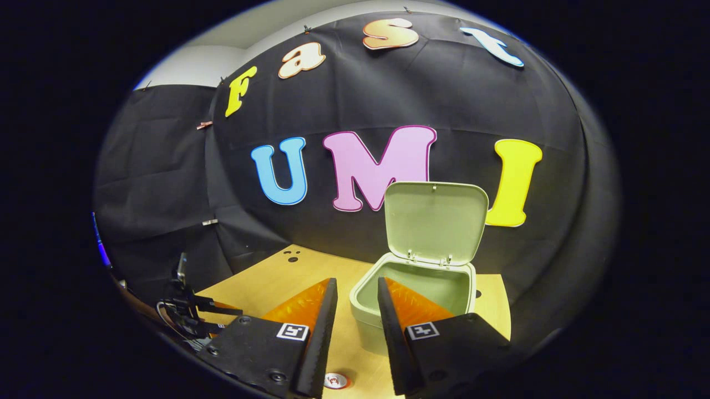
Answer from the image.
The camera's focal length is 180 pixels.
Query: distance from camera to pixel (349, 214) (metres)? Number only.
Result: 0.651
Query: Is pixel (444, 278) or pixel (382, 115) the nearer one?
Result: pixel (444, 278)
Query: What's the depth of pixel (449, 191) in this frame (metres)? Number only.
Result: 0.261
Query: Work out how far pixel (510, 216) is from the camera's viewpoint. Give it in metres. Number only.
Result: 0.386
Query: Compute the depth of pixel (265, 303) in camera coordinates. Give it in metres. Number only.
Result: 0.494
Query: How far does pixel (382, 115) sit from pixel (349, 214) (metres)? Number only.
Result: 0.396
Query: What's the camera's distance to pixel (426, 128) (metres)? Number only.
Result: 0.408
